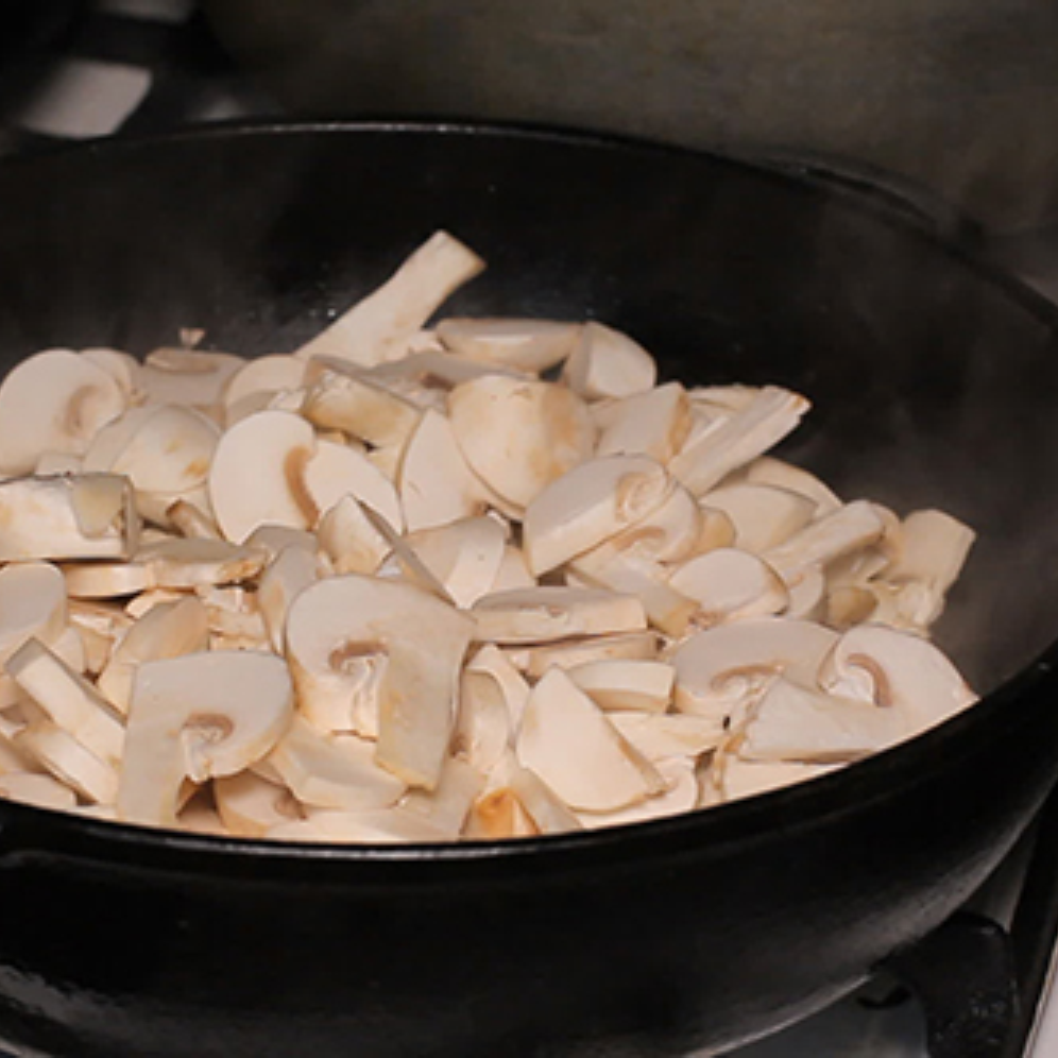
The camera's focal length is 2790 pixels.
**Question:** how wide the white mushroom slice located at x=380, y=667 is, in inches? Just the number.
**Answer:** 1.5

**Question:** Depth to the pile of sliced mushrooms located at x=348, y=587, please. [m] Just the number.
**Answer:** 0.519

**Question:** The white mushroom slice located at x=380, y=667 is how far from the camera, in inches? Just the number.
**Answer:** 20.1

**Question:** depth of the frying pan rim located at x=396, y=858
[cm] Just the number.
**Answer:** 43.2

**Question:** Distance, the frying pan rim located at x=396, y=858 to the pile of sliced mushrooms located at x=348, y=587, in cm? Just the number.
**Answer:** 9.5

